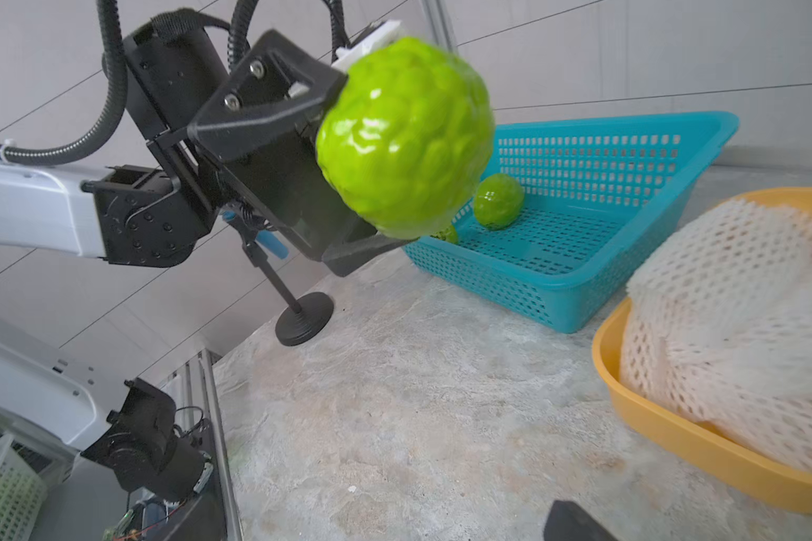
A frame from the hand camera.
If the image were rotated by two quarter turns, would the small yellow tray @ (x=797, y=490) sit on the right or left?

left

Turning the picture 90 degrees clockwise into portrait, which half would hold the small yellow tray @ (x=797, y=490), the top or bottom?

bottom

